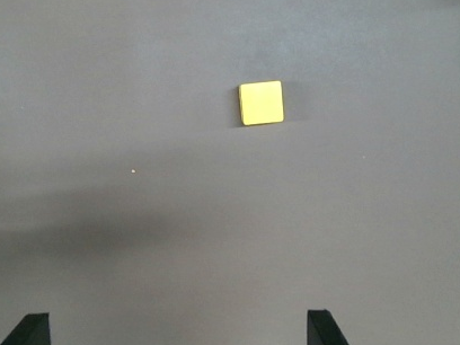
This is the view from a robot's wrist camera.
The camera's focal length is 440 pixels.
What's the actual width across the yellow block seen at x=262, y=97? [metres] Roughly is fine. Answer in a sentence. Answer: A grasp on the yellow block seen at x=262, y=97 requires a jaw opening of about 0.05 m.
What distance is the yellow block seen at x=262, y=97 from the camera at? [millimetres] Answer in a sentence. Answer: The z-distance from the camera to the yellow block seen at x=262, y=97 is 528 mm.
